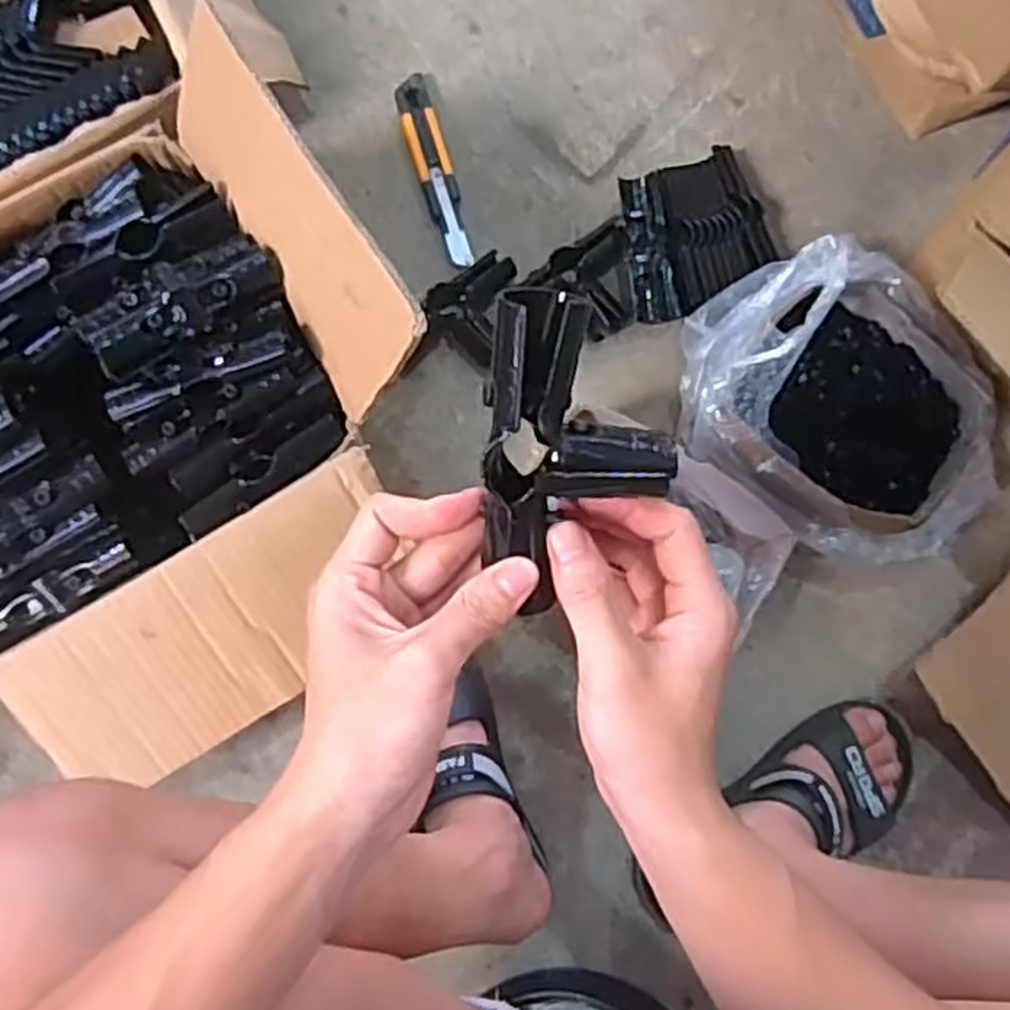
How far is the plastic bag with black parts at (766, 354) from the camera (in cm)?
75.9
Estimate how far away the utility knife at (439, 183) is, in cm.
83.4
